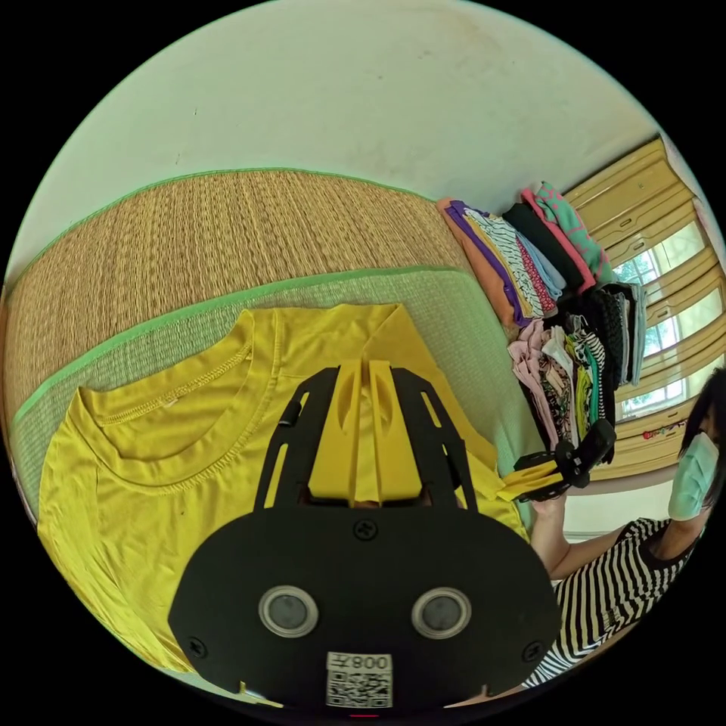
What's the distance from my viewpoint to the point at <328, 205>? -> Estimated at 27.5 centimetres.
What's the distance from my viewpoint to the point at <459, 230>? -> Estimated at 43.0 centimetres.
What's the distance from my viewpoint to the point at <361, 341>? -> Estimated at 23.8 centimetres.
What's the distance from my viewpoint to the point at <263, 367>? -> Estimated at 17.9 centimetres.
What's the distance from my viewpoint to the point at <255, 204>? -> Estimated at 21.5 centimetres.
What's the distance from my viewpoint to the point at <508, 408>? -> Estimated at 37.5 centimetres.
